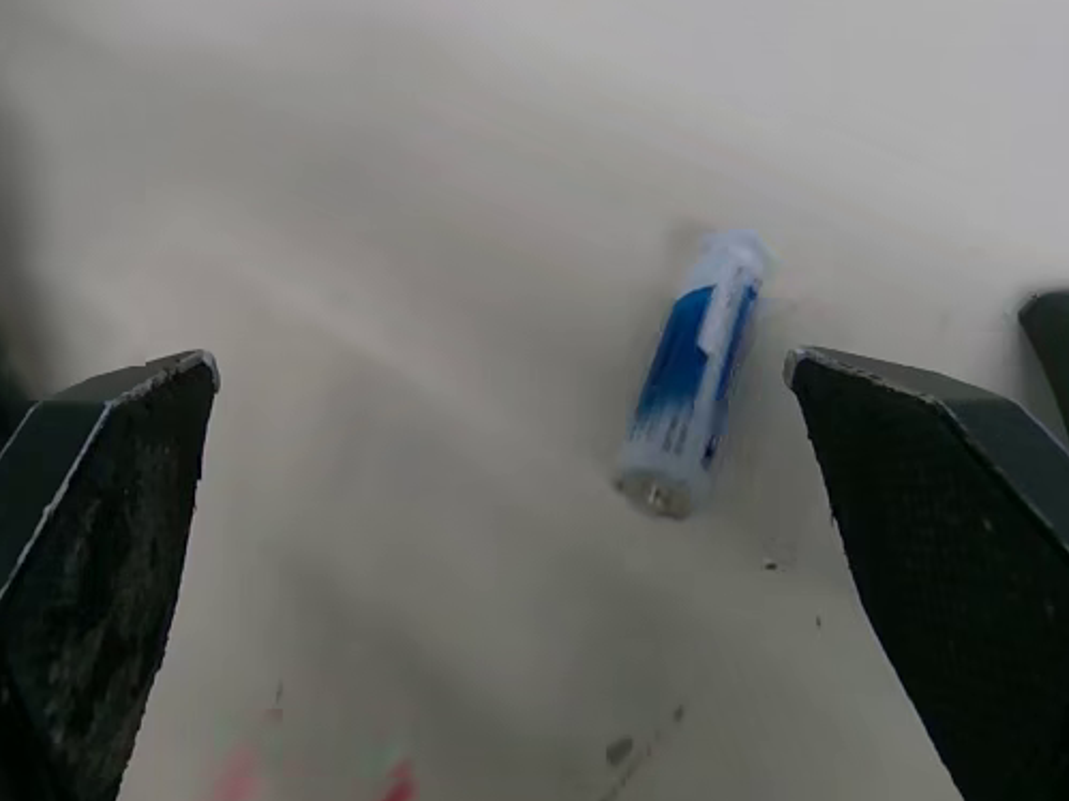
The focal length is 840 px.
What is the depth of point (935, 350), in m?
0.142
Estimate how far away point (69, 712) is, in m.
0.061
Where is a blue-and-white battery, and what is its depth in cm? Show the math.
Location: (669, 448)
Edges: (655, 359), (733, 381)
Size in pixels = sqrt((733 - 655)**2 + (381 - 359)**2) = 81 px
Physical size ~ 1.2 cm
Depth = focal length * physical size / size in pixels = 840 * 1.2 / 81 = 12.4 cm
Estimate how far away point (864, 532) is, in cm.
8.6
